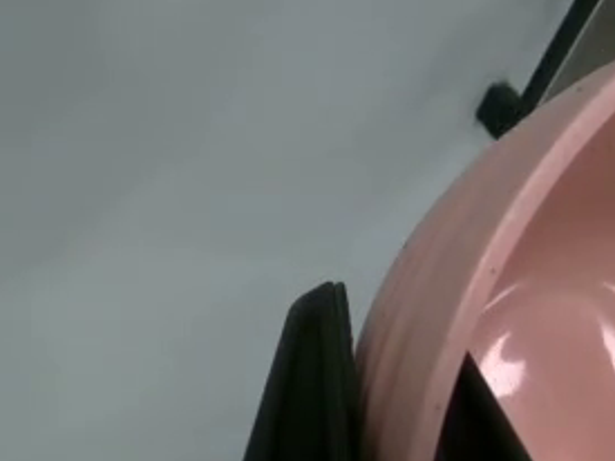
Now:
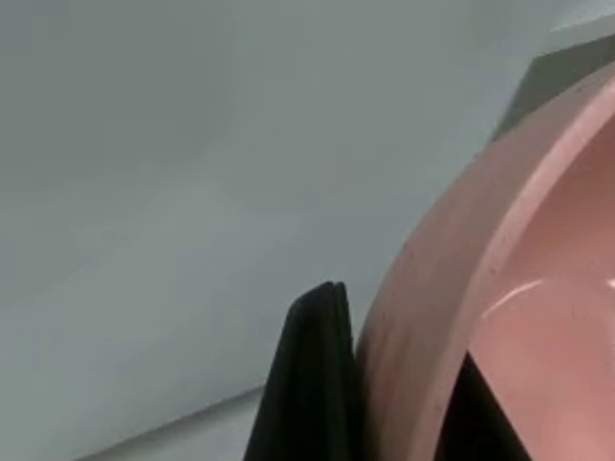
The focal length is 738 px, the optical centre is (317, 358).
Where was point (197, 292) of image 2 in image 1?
[185, 425]
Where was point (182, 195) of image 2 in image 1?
[190, 367]
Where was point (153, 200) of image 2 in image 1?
[171, 370]
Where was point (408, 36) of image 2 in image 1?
[343, 278]
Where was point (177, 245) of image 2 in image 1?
[180, 396]
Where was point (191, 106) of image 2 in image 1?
[207, 320]
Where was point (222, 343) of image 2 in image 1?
out of view
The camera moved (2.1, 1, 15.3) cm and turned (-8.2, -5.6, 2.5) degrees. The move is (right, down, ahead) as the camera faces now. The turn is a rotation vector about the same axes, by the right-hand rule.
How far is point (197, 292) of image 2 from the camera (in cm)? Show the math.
Same point in image 1: (185, 425)
Lens distortion: small
Without the rotation = (185, 425) rotated by (8.2, 5.6, -2.5) degrees = (259, 323)
Shift in x = 259 − 197 = 62 px
Pixels from centre = 259 − 317 = -58 px
Depth = (focal length × move right − pixels from centre × move ahead) ÷ shift = (738 × 2.1 − (-58) × 15.3) ÷ 62 = (1549.8 − (-887.4)) ÷ 62 = 2437.2 ÷ 62 = 39.3 cm
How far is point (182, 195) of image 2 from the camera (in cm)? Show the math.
Same point in image 1: (190, 367)
Lens distortion: small
Without the rotation = (190, 367) rotated by (8.2, 5.6, -2.5) degrees = (261, 265)
Shift in x = 261 − 182 = 79 px
Pixels from centre = 261 − 317 = -56 px
Depth = (focal length × move right − pixels from centre × move ahead) ÷ shift = (738 × 2.1 − (-56) × 15.3) ÷ 79 = (1549.8 − (-856.8)) ÷ 79 = 2406.6 ÷ 79 = 30.5 cm
